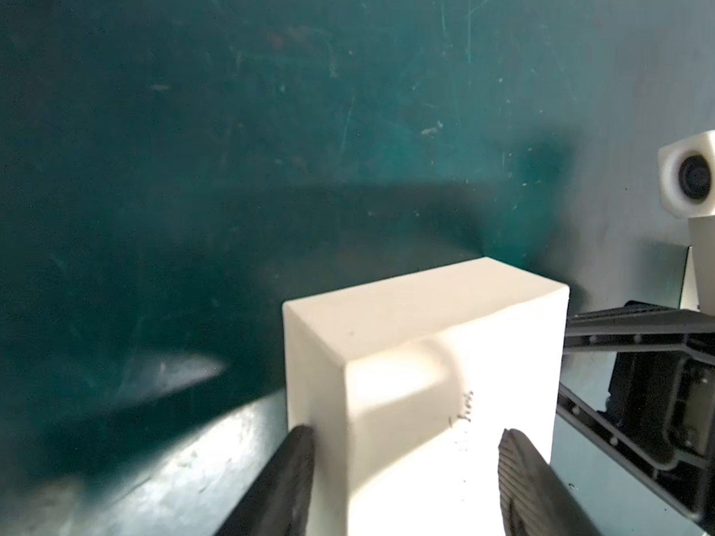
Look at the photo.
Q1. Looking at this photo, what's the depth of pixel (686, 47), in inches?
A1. 7.2 inches

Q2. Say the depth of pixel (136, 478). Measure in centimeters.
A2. 10.1 centimeters

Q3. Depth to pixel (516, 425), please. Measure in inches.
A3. 4.3 inches

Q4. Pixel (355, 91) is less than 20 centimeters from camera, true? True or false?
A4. True

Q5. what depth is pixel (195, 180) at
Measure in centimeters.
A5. 8.9 centimeters

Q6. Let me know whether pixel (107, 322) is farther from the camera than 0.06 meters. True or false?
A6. True

